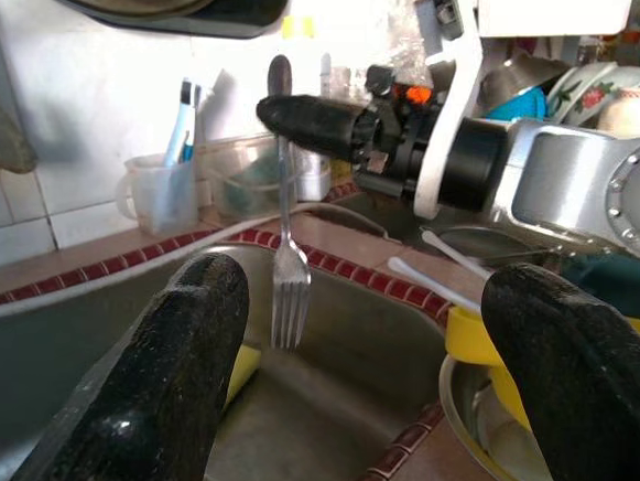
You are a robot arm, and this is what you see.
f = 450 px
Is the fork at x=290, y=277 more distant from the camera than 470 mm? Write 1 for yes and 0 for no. 0
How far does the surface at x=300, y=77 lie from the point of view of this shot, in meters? about 0.537 m
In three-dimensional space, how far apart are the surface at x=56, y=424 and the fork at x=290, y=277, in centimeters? about 21.4 cm
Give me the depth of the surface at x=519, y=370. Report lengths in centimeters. about 8.6 cm
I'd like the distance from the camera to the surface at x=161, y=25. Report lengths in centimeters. about 47.1 cm
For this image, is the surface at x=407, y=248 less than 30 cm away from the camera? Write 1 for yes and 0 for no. 0
